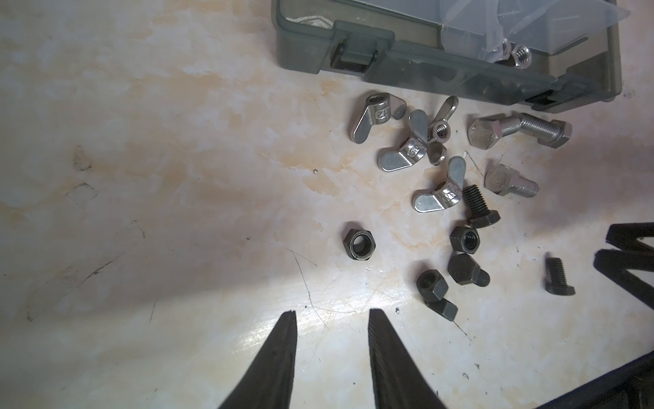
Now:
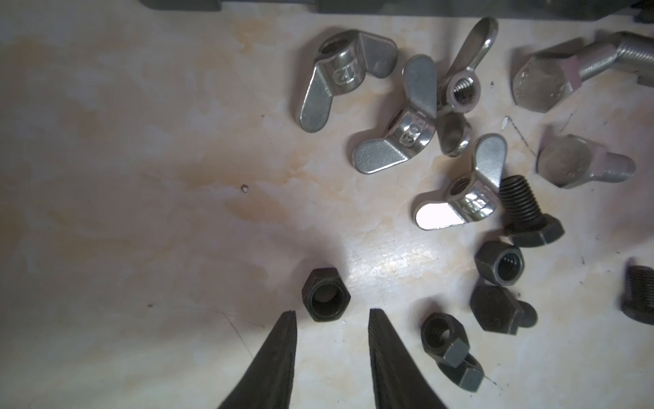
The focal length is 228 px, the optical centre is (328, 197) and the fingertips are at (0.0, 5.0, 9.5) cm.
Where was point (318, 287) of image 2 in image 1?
[357, 235]
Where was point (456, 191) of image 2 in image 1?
[437, 188]
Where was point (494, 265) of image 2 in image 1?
[461, 239]
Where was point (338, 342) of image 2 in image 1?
[362, 284]
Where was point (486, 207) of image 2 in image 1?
[455, 198]
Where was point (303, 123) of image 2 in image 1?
[354, 137]
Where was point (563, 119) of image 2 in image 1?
[498, 157]
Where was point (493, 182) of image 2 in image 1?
[459, 184]
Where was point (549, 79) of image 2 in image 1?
[486, 131]
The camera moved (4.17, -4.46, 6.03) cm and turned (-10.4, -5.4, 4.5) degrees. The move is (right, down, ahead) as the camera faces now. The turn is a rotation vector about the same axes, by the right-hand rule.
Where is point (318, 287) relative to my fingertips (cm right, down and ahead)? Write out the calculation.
Match in image 1: (357, 235)
Lens distortion: small
With the camera's turn undone = (357, 235) rotated by (10.4, 5.4, -4.5) degrees = (380, 190)
Disparity in y = 190 − 287 = -97 px
Pixels from centre = 190 − 197 = -7 px
Depth = (focal length × move down − pixels from centre × move ahead) / disparity = (228 × (-4.46) − (-7) × 6.03) / (-97) = (-1016.88 − (-42.21)) / (-97) = -974.67 / (-97) = 10.0 cm
Right of the camera ≈ -0.4 cm
Down from the camera ≈ 3.7 cm
From the fingertips = (right, down, depth) − fingertips = (-0.4, 3.7, 10.0) − (0.0, 5.0, 9.5) = (-0.4, -1.3, 0.5) cm
Between the fingers? maybe
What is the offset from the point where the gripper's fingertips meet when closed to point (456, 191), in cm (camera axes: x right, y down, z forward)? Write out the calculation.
Match in image 1: (437, 188)
Lens distortion: small
With the camera's turn undone = (437, 188) rotated by (10.4, 5.4, -4.5) degrees = (466, 134)
Disparity in y = 134 − 191 = -57 px
Pixels from centre = 134 − 197 = -63 px
Depth = (focal length × move down − pixels from centre × move ahead) / disparity = (228 × (-4.46) − (-63) × 6.03) / (-57) = (-1016.88 − (-379.89)) / (-57) = -636.99 / (-57) = 11.2 cm
Right of the camera = (x − centre x) × depth / focal length = (456 − 328) × 11.2 / 228 = 6.3 cm
Down from the camera = (y − centre y) × depth / focal length = (191 − 197) × 11.2 / 228 = -0.3 cm
From the fingertips = (right, down, depth) − fingertips = (6.3, -0.3, 11.2) − (0.0, 5.0, 9.5) = (6.3, -5.3, 1.7) cm
Between the fingers? no
